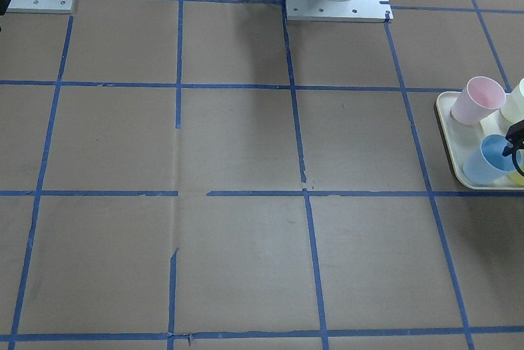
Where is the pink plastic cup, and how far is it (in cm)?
(481, 95), 93.7 cm
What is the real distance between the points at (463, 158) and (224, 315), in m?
0.545
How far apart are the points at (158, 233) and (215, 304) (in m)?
0.154
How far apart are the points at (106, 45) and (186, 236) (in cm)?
46.1
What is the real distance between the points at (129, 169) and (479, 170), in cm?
64.5
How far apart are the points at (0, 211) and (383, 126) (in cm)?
74.8
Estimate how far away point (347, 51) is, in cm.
104.0
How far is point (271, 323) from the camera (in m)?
0.747
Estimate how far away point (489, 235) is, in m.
0.837
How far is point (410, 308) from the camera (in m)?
0.771
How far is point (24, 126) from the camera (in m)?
0.904
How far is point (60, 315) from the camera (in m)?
0.742
